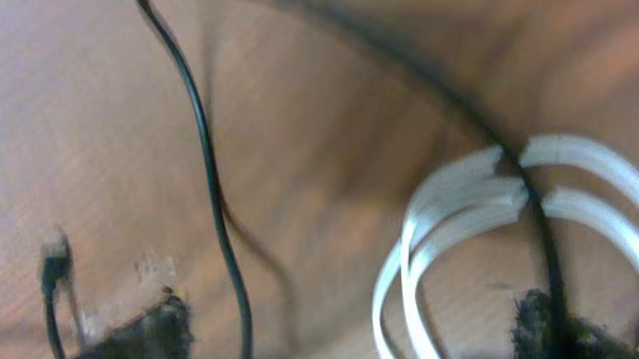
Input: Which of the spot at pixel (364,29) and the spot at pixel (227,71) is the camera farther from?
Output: The spot at pixel (227,71), it's more distant.
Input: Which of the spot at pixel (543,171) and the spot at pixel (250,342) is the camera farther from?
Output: The spot at pixel (250,342), it's more distant.
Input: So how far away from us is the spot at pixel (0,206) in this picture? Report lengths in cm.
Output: 27.5 cm.
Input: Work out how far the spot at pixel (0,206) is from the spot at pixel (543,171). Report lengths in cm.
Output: Straight line: 32.1 cm.
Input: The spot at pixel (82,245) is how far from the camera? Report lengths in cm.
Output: It's 24.2 cm away.
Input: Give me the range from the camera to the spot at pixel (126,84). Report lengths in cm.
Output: Roughly 24.3 cm from the viewpoint.
